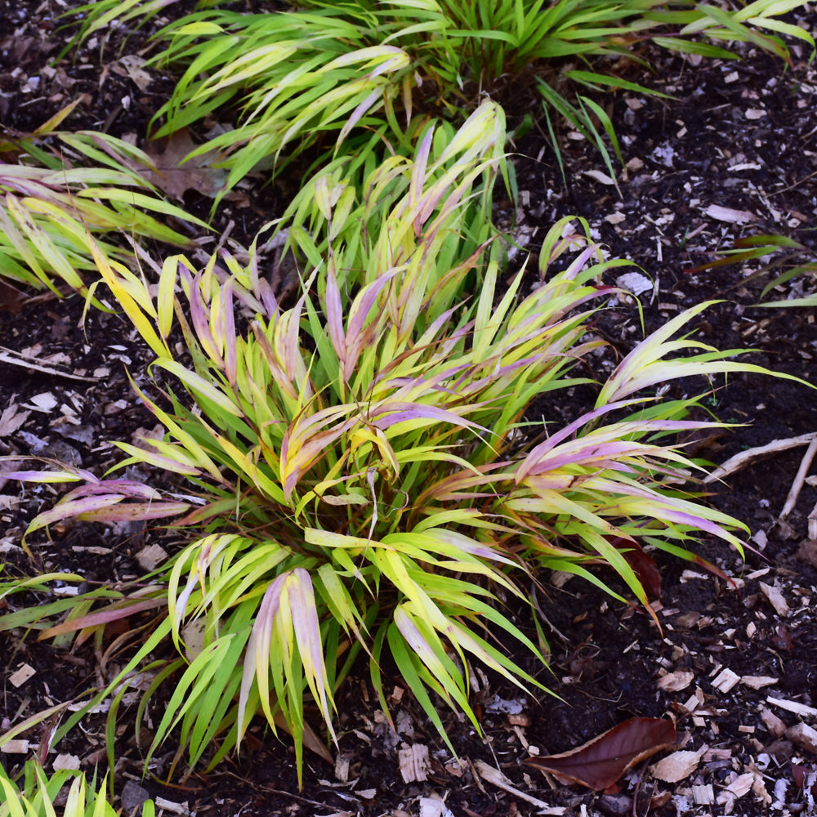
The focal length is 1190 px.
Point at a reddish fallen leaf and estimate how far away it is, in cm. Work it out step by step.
Location: (609, 753)
Edges: (529, 765), (673, 729)
Size in pixels = √((673 − 529)² + (765 − 729)²) = 148 px
Actual size ≈ 9.2 cm
Distance from the camera = focal length × actual size / size in pixels = 1190 × 9.2 / 148 = 74.0 cm
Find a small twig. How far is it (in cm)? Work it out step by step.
Location: (512, 789)
Edges: (474, 764), (560, 814)
Size in pixels = √((560 − 474)² + (814 − 764)²) = 99 px
Actual size ≈ 6.2 cm
Distance from the camera = focal length × actual size / size in pixels = 1190 × 6.2 / 99 = 74.5 cm
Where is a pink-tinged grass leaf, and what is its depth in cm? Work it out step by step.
Location: (310, 640)
Edges: (295, 569), (334, 739)
Size in pixels = √((334 − 295)² + (739 − 569)²) = 174 px
Actual size ≈ 9.7 cm
Distance from the camera = focal length × actual size / size in pixels = 1190 × 9.7 / 174 = 66.3 cm
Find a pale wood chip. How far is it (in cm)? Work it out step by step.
Location: (729, 214)
Edges: (704, 210), (756, 219)
Size in pixels = √((756 − 704)² + (219 − 210)²) = 53 px
Actual size ≈ 4.3 cm
Distance from the camera = focal length × actual size / size in pixels = 1190 × 4.3 / 53 = 96.5 cm
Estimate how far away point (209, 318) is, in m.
0.752
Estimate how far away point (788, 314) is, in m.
0.910
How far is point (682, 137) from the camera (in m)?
1.017
